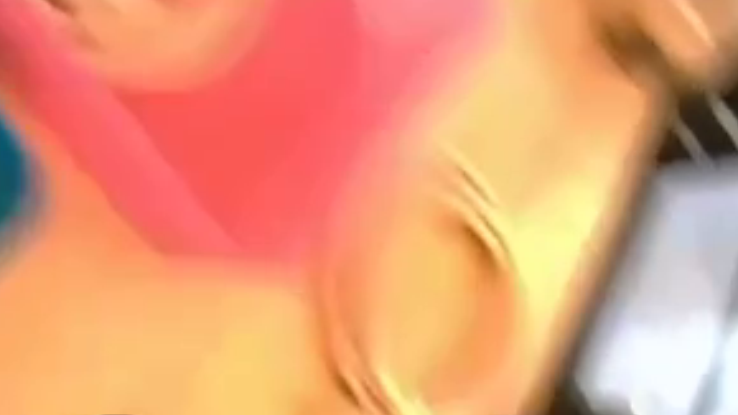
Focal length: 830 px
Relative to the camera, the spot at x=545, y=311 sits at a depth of 0.506m.
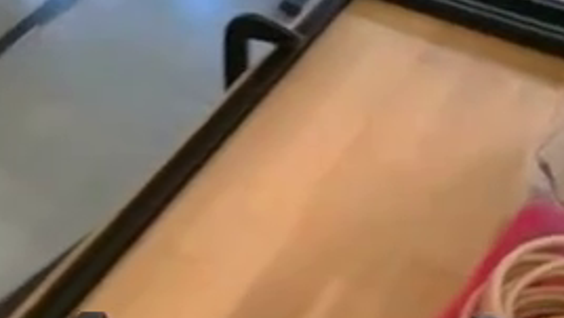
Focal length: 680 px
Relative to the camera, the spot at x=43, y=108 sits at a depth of 1.906m.
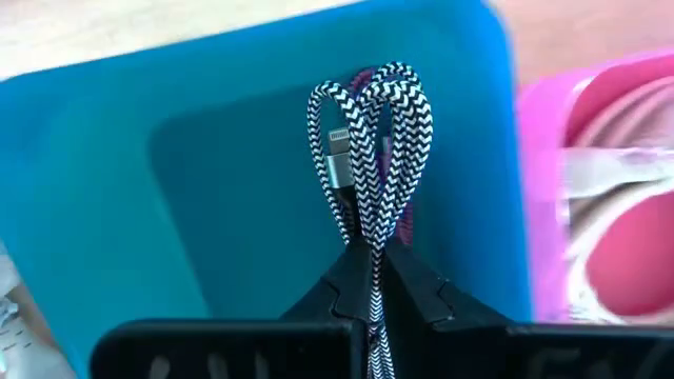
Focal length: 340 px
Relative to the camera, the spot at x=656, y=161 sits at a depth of 0.127m.
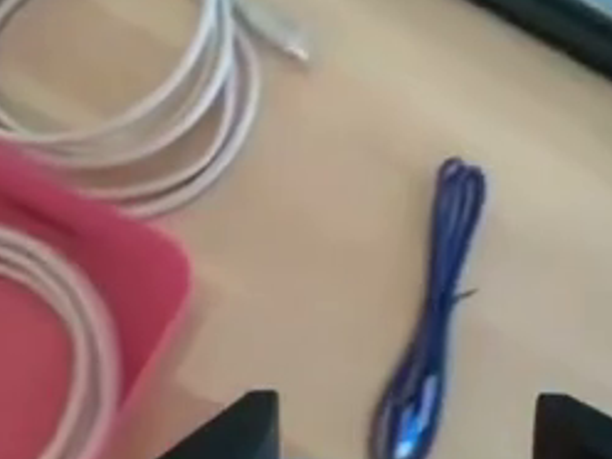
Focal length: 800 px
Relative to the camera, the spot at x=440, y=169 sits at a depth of 0.394m.
